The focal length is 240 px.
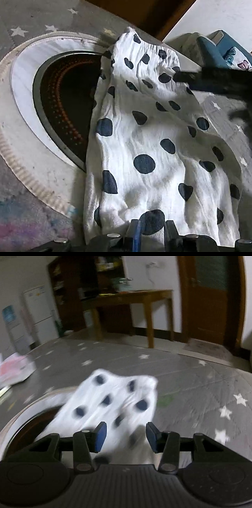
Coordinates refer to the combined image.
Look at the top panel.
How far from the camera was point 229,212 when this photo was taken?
21.3 cm

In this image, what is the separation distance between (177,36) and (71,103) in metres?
2.12

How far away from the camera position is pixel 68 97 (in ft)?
0.79

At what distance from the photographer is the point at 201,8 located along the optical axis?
190.7 centimetres

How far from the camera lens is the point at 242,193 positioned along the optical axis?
11.56 inches

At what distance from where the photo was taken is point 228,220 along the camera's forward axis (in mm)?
204

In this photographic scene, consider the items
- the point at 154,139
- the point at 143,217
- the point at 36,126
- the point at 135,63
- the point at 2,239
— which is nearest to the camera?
the point at 2,239

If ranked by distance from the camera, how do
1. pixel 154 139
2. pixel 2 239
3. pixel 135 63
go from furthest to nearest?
pixel 135 63 > pixel 154 139 > pixel 2 239

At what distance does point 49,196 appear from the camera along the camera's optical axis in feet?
0.50

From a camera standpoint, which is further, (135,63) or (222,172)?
(135,63)

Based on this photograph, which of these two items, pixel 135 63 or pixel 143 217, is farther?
pixel 135 63

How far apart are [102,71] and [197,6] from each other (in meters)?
2.01

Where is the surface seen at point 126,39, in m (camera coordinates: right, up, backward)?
(-0.001, 0.135, -0.360)

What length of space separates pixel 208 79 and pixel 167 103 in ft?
0.22

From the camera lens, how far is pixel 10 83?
0.21 meters

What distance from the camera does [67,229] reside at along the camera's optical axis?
0.14 m

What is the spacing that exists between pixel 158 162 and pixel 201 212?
0.06 metres

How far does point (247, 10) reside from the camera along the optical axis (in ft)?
6.06

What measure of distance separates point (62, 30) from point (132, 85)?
14.4 centimetres

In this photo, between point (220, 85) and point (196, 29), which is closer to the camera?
point (220, 85)

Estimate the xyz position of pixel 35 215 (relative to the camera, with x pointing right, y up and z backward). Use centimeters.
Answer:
(-5.9, -5.4, -13.7)

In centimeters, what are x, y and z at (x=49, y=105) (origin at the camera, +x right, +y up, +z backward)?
(-7.2, 2.1, -22.0)

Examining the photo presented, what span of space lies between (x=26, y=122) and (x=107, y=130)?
0.07 metres
